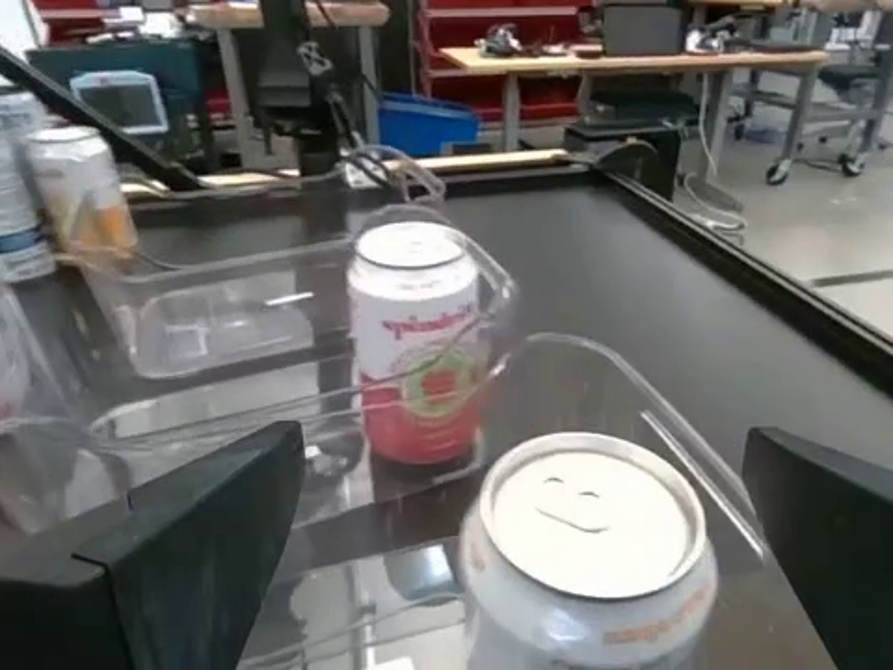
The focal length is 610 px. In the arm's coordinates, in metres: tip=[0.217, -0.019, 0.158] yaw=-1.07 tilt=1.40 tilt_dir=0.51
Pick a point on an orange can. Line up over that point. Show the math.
Orange can: at (586, 531)
Where the gripper would land: (527, 590)
Error right in the picture ≈ 0.015 m
Error up in the picture ≈ 0.016 m
Picture right, in the arm's axes = (cos(yaw), sin(yaw)) = (cos(-1.07), sin(-1.07)) = (0.480, -0.877)
Picture up, in the arm's axes = (-sin(yaw), cos(yaw)) = (0.877, 0.480)
Move = error right × picture right + error up × picture up = 0.015 × (0.480, -0.877) + 0.016 × (0.877, 0.480) = (0.021, -0.005) m
Goal = tip + move = (0.217, -0.019) + (0.021, -0.005) = (0.238, -0.024) m
Distance to move = √(0.021² + (-0.005)²) = 0.022 m
Lined up before moving (within 0.02 m)? 0.022 ≥ 0.02, so no
